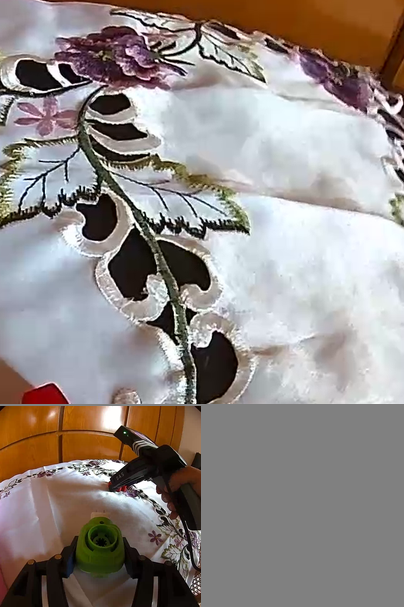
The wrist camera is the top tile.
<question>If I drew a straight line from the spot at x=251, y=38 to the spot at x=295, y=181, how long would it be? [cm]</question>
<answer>Approximately 13.5 centimeters.</answer>
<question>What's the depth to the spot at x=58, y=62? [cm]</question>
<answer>About 21.8 centimeters from the camera.</answer>
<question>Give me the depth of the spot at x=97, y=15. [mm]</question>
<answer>About 266 millimeters.</answer>
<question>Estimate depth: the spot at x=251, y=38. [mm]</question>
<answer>Roughly 302 millimeters from the viewpoint.</answer>
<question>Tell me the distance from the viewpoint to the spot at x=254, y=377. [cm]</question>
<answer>I'd say 13.7 centimeters.</answer>
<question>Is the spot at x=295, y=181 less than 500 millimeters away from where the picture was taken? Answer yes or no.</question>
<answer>Yes.</answer>
